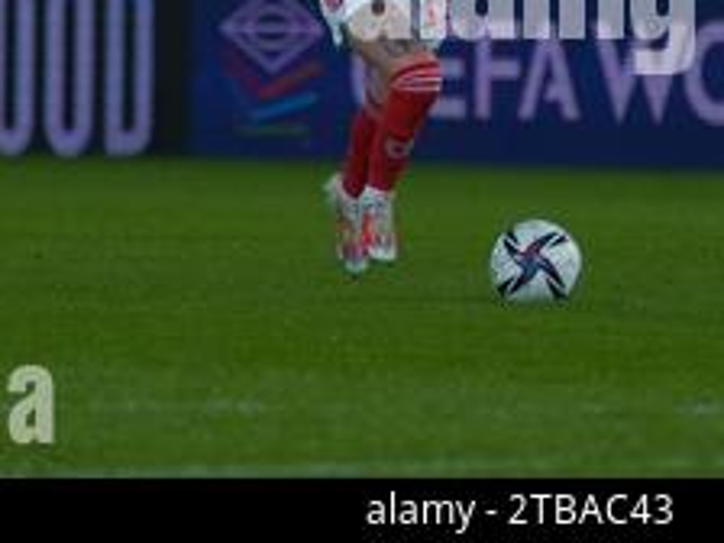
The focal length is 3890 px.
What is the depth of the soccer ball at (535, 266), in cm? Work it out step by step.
Edge pixels: (489, 260), (583, 260)
Real span ≈ 33.5 cm
Apparent span = 583 - 489 = 94 px
Distance = focal length × real span / apparent span = 3890 × 33.5 / 94 = 1386.3 cm
